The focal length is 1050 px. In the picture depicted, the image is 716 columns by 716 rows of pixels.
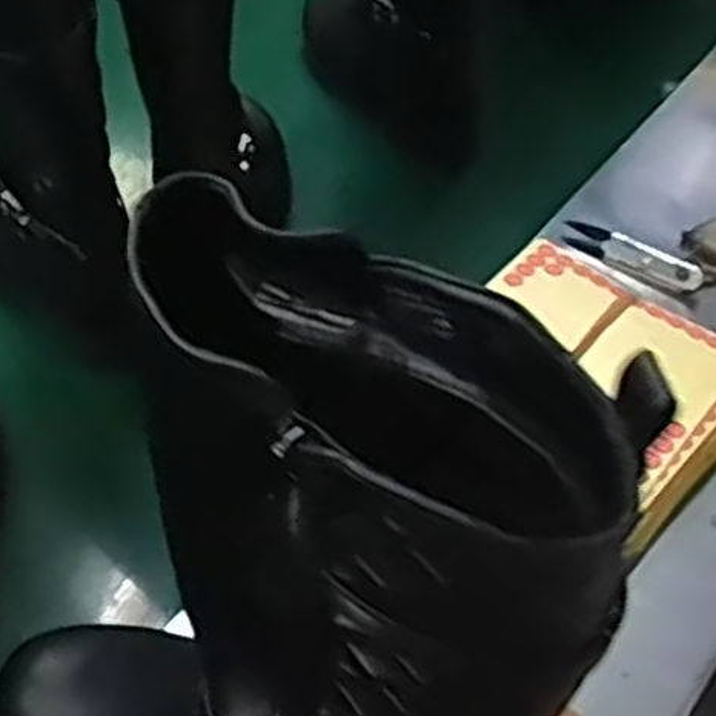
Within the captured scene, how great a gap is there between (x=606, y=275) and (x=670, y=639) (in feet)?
0.895

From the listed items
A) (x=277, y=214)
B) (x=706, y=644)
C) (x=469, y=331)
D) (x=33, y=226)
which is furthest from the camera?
(x=277, y=214)

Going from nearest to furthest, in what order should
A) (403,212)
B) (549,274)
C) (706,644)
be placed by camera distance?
(706,644) → (549,274) → (403,212)

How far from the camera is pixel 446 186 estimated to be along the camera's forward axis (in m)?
0.955

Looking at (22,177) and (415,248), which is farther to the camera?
(415,248)

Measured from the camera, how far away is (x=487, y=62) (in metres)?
0.862

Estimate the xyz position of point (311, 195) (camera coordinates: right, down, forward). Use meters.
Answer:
(-0.045, -0.156, 1.014)

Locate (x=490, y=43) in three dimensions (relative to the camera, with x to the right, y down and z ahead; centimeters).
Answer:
(10.7, -25.4, 85.9)

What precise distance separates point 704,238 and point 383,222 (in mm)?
329

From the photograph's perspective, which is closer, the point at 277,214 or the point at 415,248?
the point at 277,214

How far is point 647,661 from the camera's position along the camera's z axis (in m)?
0.566

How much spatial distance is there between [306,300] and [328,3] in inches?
24.36

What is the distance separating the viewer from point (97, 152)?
23.37 inches

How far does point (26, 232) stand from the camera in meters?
0.647

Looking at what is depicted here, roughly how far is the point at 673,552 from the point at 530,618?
415 mm

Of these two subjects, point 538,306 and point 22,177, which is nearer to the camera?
point 22,177

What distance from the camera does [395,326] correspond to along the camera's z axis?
0.289m

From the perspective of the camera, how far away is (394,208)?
39.21 inches

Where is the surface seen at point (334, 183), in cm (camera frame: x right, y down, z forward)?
(-2.3, -16.6, 100.0)

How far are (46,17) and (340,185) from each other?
0.512 meters

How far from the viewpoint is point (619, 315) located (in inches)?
26.98

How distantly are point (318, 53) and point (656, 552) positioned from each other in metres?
0.519

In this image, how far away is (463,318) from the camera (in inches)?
10.92
